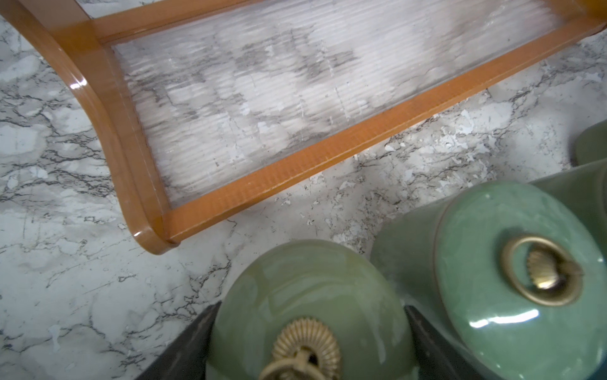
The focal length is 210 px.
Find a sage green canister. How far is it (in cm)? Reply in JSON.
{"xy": [279, 341], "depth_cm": 6.6}
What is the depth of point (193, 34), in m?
0.198
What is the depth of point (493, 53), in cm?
23.4
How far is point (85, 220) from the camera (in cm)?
15.7
